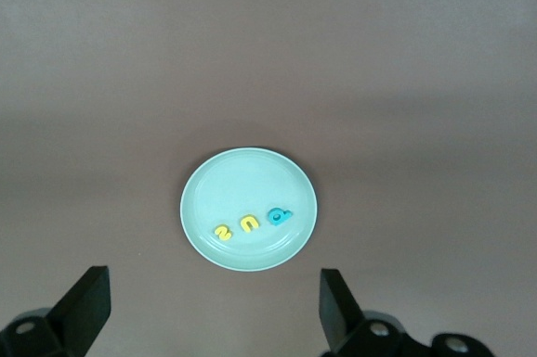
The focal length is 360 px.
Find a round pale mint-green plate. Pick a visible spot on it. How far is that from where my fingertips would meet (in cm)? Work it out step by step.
Where the fingertips would meet: pixel (218, 276), depth ≈ 16.4 cm
Round pale mint-green plate: pixel (242, 182), depth ≈ 53.1 cm
Ahead = object depth - fingertip depth = 53.1 - 16.4 = 36.7 cm
Right of the fingertips ≈ 1.2 cm
Down from the fingertips ≈ -0.6 cm
Distance = √(ahead² + right² + down²) = √(36.7² + 1.2² + (-0.6)²) = 36.7 cm
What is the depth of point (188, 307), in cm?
59.8
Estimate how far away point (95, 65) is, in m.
0.49
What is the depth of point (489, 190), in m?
0.53
